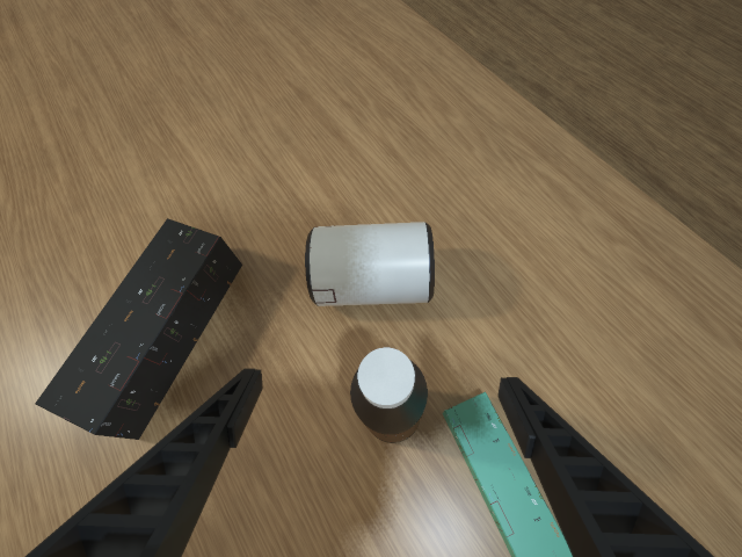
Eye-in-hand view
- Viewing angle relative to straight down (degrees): 26
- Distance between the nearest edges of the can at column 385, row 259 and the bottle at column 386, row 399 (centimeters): 7
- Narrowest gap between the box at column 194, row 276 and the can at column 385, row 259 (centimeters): 8
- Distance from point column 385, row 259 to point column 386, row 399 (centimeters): 15
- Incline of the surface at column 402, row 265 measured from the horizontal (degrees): 30
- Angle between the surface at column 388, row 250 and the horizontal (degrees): 9
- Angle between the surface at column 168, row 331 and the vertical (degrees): 1
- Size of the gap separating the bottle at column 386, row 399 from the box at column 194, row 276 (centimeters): 18
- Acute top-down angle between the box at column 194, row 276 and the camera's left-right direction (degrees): 68
